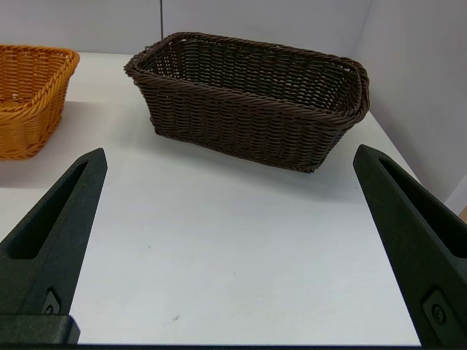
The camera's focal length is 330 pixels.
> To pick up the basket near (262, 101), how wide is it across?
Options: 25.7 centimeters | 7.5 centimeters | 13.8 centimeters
25.7 centimeters
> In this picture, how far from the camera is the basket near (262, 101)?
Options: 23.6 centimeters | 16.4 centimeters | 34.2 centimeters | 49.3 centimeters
34.2 centimeters
